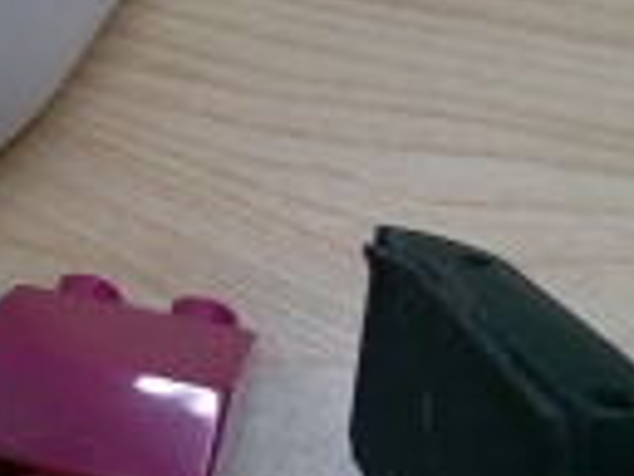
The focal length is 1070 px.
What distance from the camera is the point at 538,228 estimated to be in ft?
0.548

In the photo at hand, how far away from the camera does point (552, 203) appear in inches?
6.67

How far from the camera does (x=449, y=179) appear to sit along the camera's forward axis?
0.560ft

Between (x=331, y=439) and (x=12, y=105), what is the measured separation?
64 mm

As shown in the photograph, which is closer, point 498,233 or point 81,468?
point 81,468

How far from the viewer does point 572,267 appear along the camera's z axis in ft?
0.537

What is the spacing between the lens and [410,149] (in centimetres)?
17.3

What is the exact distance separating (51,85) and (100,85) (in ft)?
0.068

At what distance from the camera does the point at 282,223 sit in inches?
6.45

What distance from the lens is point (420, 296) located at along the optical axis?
3.84 inches

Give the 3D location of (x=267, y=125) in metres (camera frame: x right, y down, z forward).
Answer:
(-0.008, -0.018, 0.174)

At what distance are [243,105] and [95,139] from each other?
0.024 meters

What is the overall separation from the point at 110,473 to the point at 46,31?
0.074m

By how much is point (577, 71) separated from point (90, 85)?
0.251ft

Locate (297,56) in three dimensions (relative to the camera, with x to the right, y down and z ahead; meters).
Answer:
(-0.004, -0.030, 0.182)

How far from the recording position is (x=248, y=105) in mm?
176

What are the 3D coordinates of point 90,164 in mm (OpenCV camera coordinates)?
(-36, -12, 167)

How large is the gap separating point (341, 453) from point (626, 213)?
0.057m

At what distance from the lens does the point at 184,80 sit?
0.582 feet
